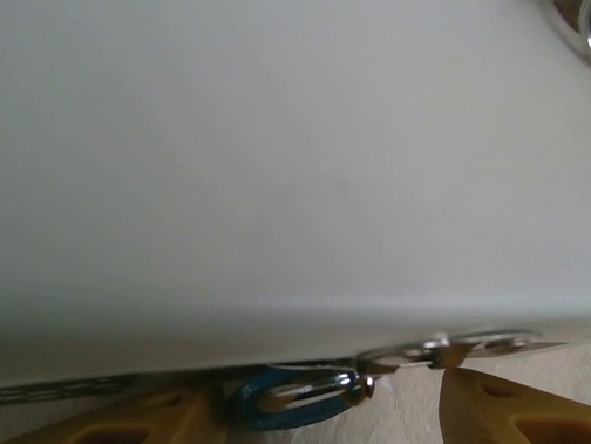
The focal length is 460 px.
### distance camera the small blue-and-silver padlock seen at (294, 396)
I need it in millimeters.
Estimated at 88 mm.

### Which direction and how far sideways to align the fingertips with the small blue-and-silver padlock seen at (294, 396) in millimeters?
Probably 7 mm left.

